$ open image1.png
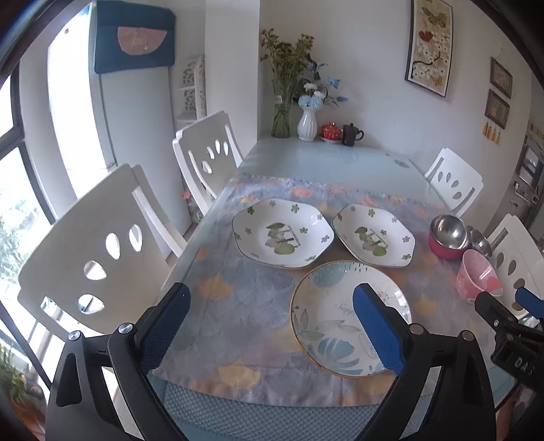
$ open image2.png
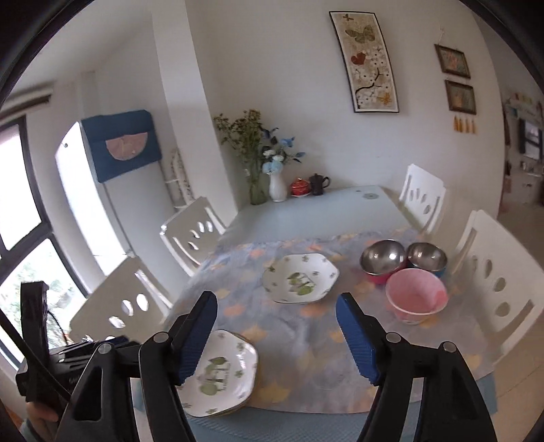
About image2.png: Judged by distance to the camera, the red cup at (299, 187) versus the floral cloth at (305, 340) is farther.
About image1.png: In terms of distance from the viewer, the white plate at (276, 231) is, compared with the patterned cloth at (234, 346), farther.
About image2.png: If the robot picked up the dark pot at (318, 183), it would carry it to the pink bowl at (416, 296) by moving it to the right in the frame.
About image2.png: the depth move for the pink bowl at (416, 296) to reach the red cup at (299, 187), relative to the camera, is farther
